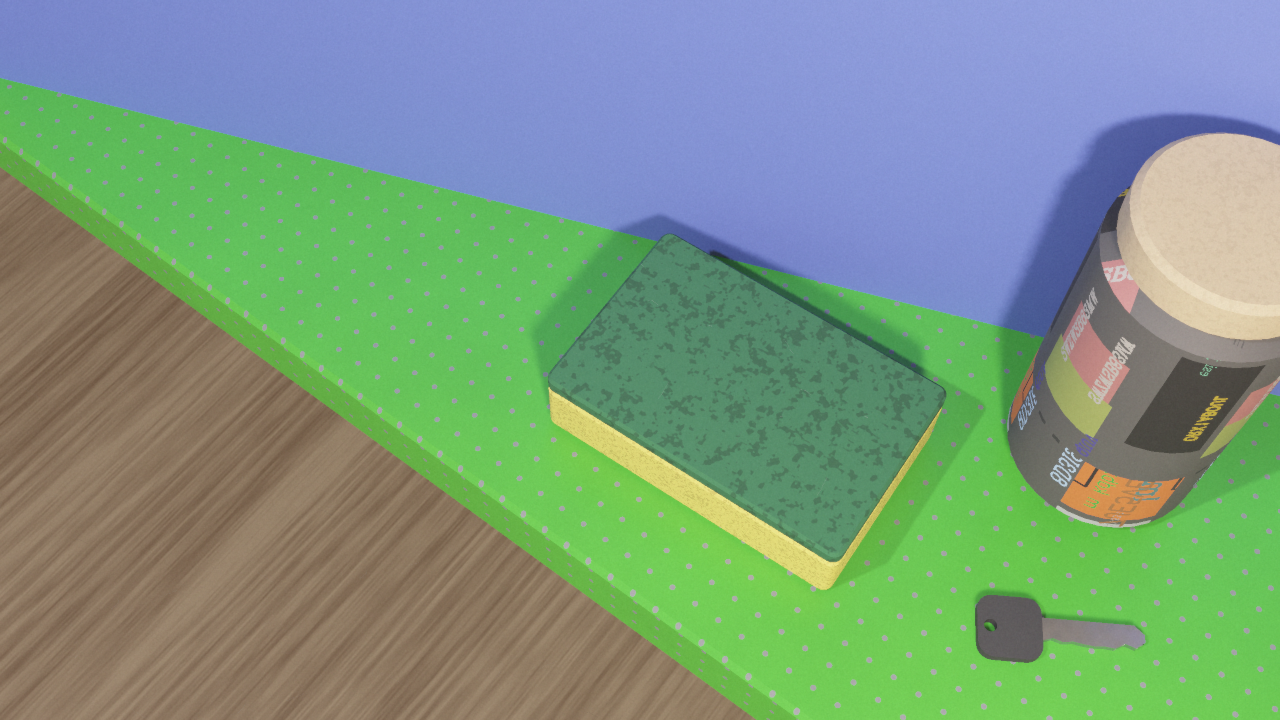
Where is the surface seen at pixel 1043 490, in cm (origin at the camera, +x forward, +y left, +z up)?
(46.1, -12.6, -4.1)

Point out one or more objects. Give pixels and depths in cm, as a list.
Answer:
- jar (1158,336): 37.4 cm

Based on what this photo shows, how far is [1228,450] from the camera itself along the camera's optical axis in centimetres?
48.1

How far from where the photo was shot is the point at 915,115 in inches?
16.80

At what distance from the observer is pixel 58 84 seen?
54.2 centimetres

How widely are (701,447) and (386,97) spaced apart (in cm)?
16.1

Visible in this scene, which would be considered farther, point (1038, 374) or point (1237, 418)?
point (1038, 374)

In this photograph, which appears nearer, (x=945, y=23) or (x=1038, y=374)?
(x=945, y=23)

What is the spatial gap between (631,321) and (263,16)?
15.4 centimetres

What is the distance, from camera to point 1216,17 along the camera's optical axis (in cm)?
36.6

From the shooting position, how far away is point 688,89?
17.53 inches

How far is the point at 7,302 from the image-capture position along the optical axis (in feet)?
4.715

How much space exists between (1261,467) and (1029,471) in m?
0.081

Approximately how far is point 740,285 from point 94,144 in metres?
0.244

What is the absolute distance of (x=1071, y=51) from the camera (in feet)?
1.277

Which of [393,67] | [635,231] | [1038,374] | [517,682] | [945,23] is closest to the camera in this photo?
[945,23]

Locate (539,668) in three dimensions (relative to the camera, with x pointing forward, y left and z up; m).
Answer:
(1.263, 0.086, -0.265)

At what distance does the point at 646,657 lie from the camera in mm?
1270
